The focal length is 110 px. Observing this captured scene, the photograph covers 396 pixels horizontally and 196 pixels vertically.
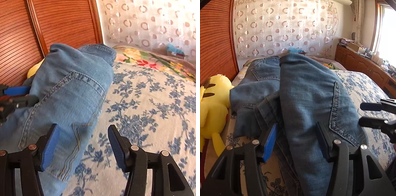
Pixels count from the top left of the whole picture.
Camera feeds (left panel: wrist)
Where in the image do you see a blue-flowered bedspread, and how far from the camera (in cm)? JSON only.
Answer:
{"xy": [157, 113], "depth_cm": 20.3}

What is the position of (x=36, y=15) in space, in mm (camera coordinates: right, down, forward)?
(-416, -605, 519)

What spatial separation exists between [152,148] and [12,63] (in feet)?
2.782

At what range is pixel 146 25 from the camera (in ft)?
4.696

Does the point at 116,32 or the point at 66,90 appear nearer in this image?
the point at 66,90

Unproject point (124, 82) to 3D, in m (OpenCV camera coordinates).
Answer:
(0.074, -0.043, 0.294)

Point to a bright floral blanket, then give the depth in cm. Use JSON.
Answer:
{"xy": [157, 60], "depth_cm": 98.7}

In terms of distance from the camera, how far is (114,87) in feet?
0.924

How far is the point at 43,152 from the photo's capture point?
0.217 feet

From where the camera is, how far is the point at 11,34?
464 mm

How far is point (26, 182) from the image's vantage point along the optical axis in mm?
36

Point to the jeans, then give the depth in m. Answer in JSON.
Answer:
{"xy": [68, 95], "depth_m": 0.140}

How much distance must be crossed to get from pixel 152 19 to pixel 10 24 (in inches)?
75.84

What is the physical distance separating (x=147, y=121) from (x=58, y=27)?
3.012ft

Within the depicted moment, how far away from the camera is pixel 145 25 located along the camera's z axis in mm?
1444

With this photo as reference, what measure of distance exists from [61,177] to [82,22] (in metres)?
1.182

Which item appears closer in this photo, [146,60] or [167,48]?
[146,60]

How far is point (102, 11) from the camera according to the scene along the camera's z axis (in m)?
1.649

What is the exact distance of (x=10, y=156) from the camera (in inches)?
2.18
